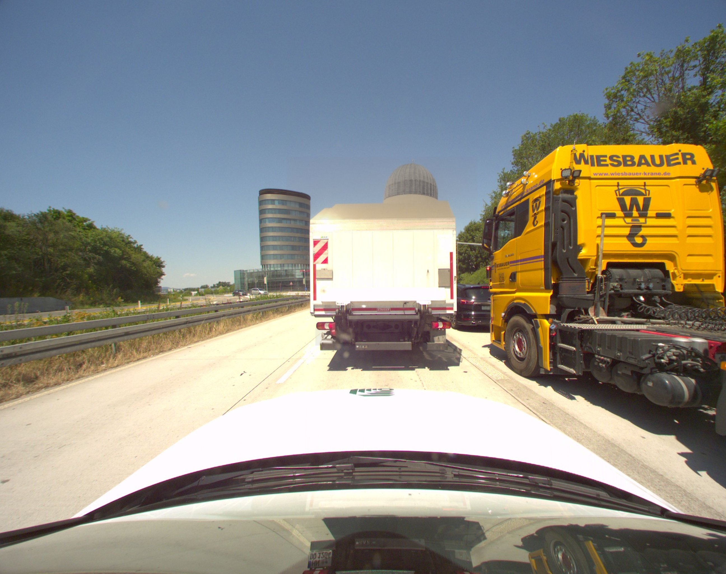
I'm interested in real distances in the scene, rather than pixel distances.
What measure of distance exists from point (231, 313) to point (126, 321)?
4264 millimetres

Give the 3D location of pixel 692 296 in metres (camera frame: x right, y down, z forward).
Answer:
(5.10, 0.17, 4.28)

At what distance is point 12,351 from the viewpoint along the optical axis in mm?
4289

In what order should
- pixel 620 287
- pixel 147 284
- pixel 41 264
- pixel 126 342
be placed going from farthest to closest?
pixel 147 284
pixel 41 264
pixel 126 342
pixel 620 287

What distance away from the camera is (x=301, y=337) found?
8.52 meters

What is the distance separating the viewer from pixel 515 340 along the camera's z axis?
4871 mm

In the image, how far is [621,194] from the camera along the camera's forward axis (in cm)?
401

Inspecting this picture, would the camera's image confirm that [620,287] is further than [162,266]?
No

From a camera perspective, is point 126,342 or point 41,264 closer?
point 126,342

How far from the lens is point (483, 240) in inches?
223

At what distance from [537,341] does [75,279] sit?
38.6 metres

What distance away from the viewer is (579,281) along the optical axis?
12.9 feet

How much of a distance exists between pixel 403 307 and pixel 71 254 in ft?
109

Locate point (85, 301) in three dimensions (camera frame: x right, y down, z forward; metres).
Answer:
(-26.01, 1.49, 25.00)

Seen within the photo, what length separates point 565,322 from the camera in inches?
158

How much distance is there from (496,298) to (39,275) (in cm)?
3421

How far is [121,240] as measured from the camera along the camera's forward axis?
37412 millimetres

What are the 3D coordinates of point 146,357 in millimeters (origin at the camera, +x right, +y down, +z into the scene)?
(-5007, 1610, 6152)

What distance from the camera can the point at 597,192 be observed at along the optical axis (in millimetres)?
4042

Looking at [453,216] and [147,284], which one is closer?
[453,216]

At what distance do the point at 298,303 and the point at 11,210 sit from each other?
25340mm

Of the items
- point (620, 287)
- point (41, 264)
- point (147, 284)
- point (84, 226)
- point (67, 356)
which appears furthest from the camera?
point (147, 284)

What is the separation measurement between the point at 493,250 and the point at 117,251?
3995 cm
